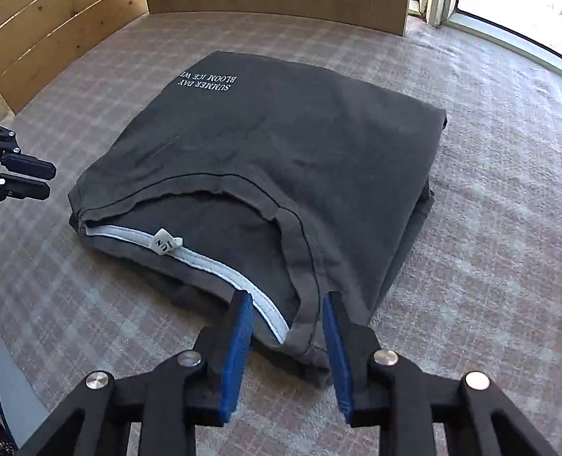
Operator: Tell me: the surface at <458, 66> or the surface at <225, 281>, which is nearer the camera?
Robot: surface at <225, 281>
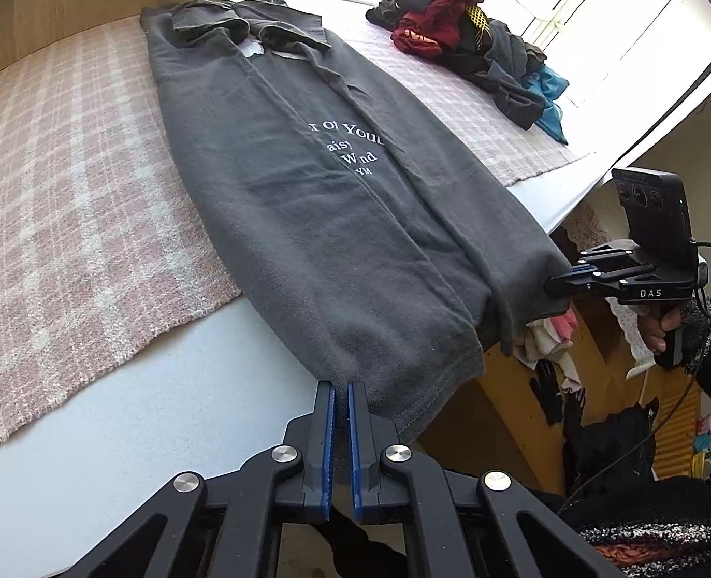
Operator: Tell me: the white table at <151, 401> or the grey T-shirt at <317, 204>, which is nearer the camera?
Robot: white table
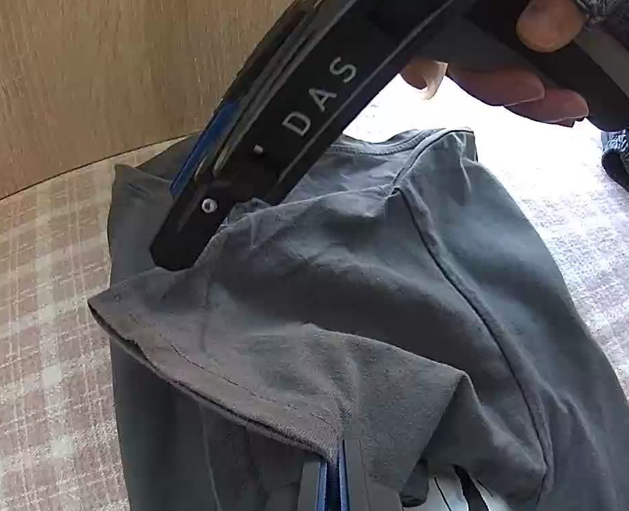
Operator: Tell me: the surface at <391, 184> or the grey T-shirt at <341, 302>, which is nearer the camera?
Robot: grey T-shirt at <341, 302>
